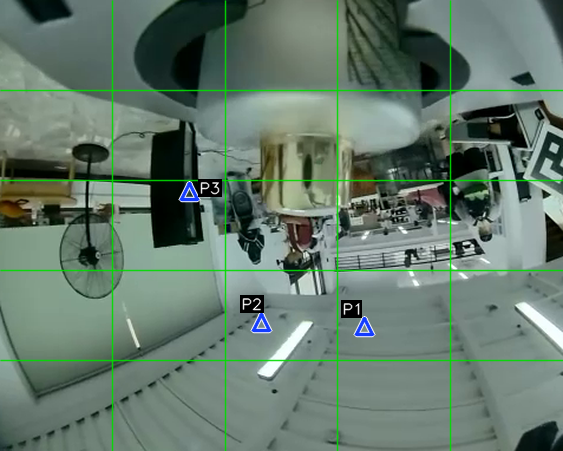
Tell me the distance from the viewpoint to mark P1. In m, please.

2.49 m

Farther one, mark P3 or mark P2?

mark P2

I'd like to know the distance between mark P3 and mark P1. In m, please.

3.02 m

